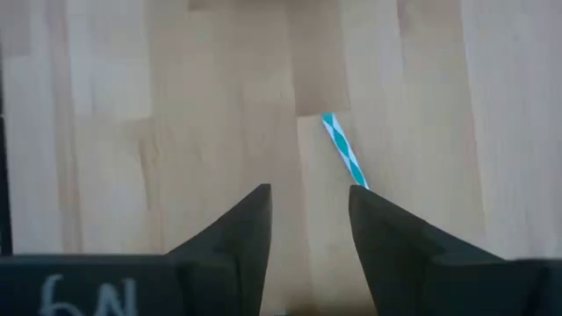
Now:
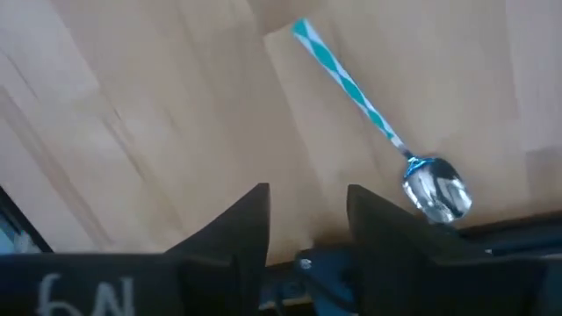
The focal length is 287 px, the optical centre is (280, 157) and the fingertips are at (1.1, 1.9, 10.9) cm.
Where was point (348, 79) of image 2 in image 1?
[355, 164]
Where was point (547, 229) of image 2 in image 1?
out of view
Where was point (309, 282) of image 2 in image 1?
out of view
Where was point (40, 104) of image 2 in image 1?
[93, 117]
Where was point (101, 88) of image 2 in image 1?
[151, 117]
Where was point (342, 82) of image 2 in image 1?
[350, 166]
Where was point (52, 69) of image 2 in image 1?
[119, 94]
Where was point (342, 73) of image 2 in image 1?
[352, 159]
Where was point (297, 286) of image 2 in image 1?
out of view
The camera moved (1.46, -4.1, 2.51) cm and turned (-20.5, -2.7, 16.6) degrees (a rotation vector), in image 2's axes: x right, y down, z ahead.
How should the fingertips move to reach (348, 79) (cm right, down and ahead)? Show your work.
Same point in image 1: (355, 164)
Lens distortion: small
Without the rotation = (355, 164) rotated by (20.5, 2.7, -16.6) degrees = (359, 32)
Disparity in y = 32 - 79 = -47 px
Pixels from centre = 32 - 157 = -125 px
Depth = (focal length · move down - pixels from centre · move ahead) / disparity = (287 · (-4.1) - (-125) · 2.51) / (-47) = (-1176.7 - (-313.75)) / (-47) = -862.95 / (-47) = 18.4 cm
Right of the camera = (x - centre x) · depth / focal length = (348 - 280) · 18.4 / 287 = 4.4 cm
Down from the camera = (y - centre y) · depth / focal length = (79 - 157) · 18.4 / 287 = -5.0 cm
From the fingertips = (right, down, depth) - fingertips = (4.4, -5.0, 18.4) - (1.1, 1.9, 10.9) = (3.3, -6.9, 7.5) cm
Between the fingers? no
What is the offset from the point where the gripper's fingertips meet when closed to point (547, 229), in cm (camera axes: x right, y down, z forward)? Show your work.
Same point in image 1: out of view, so can't triangulate
Depth by eye ≈ 19.7 cm
Right of the camera ≈ 18.6 cm
Down from the camera ≈ 5.0 cm
From the fingertips = (right, down, depth) - fingertips = (18.6, 5.0, 19.7) - (1.1, 1.9, 10.9) = (17.5, 3.1, 8.8) cm
Between the fingers? no
